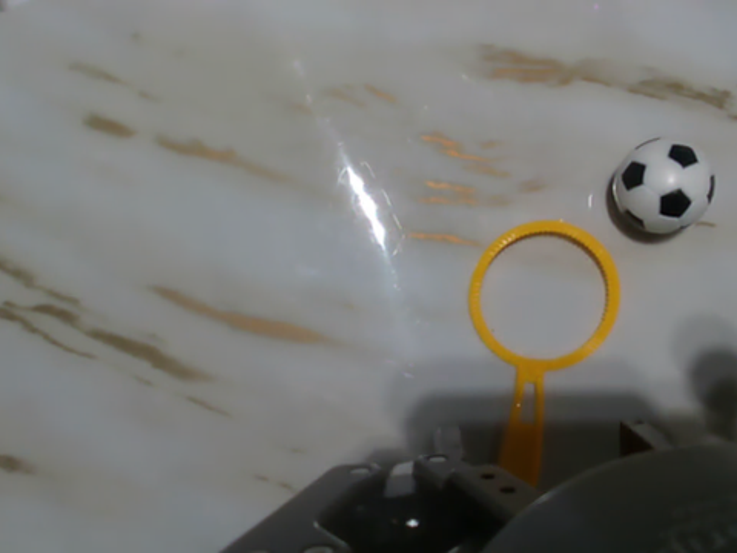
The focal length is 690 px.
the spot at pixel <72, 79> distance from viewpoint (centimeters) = 28.4
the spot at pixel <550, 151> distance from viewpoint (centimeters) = 27.5
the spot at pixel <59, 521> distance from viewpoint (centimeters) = 27.8
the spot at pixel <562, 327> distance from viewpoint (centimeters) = 27.2
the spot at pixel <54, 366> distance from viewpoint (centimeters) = 28.0
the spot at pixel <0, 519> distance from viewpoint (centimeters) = 27.9
